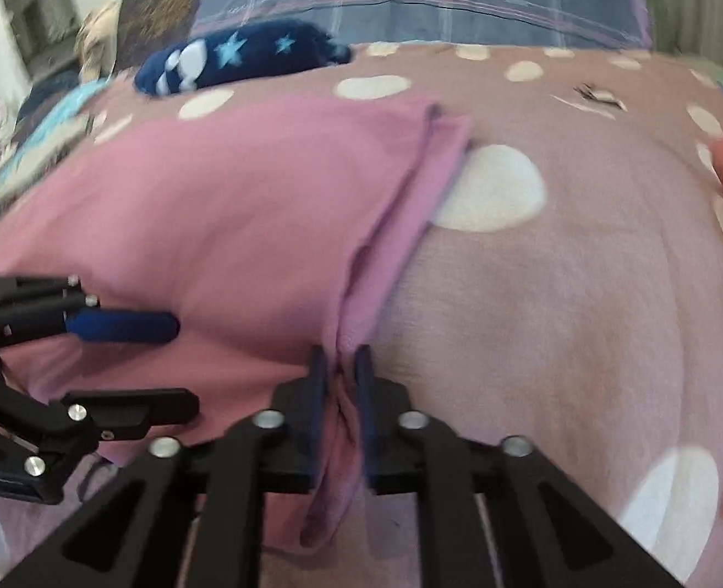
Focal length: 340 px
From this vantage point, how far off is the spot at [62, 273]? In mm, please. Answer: Depth: 174 mm.
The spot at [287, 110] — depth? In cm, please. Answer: Close to 24.9 cm.
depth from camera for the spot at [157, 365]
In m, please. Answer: 0.132 m, roughly.
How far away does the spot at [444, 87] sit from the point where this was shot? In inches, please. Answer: 9.7 in, roughly.
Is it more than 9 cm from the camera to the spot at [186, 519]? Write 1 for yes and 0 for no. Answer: 0
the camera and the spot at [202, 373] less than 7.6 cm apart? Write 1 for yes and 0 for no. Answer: 0
